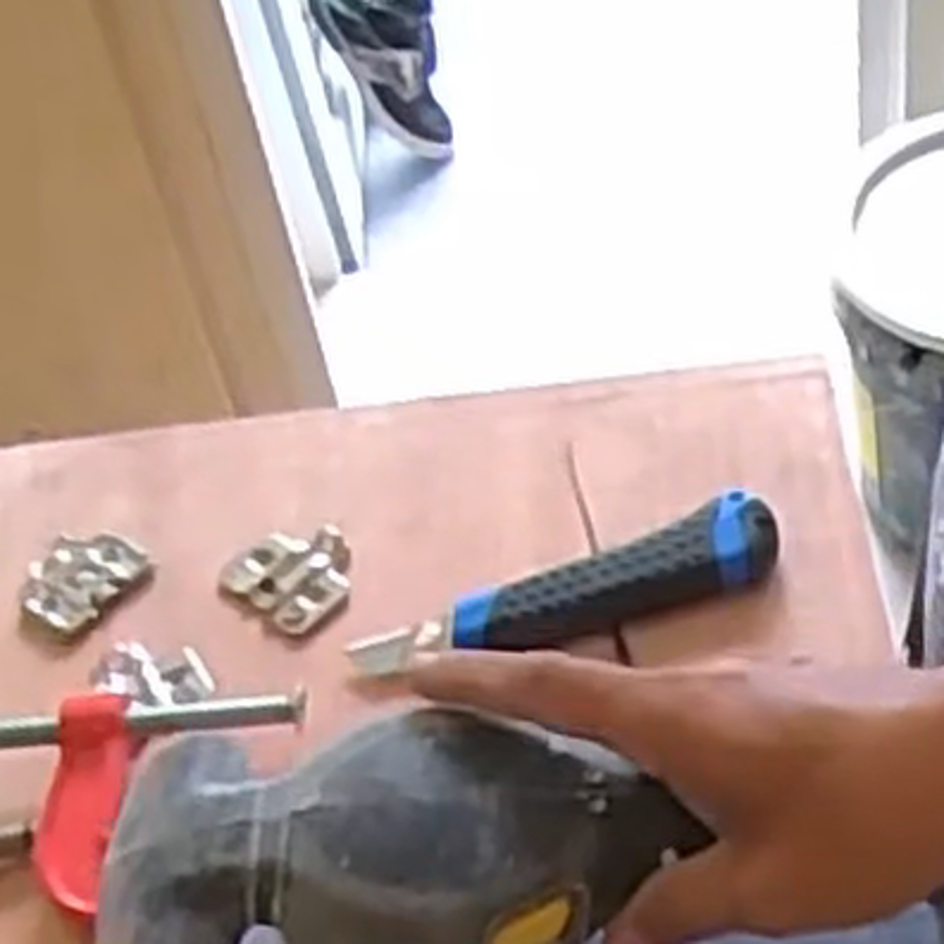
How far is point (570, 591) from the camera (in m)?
0.672
